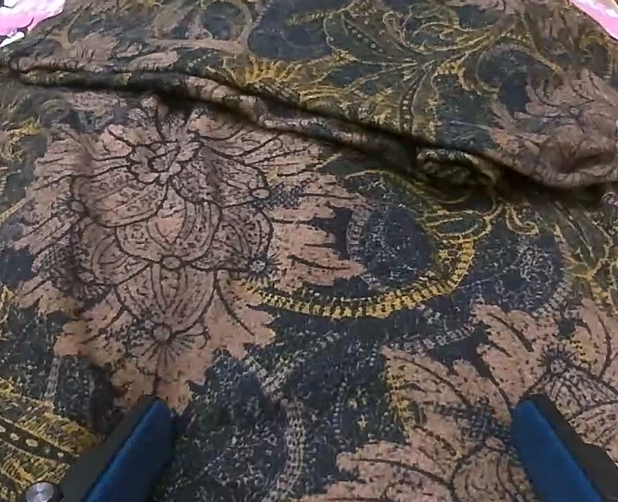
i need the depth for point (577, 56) 19.1 cm
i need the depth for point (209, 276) 13.0 cm
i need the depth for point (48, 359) 10.7 cm
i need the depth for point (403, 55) 19.1 cm
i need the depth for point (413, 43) 19.6 cm
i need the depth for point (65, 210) 14.5 cm
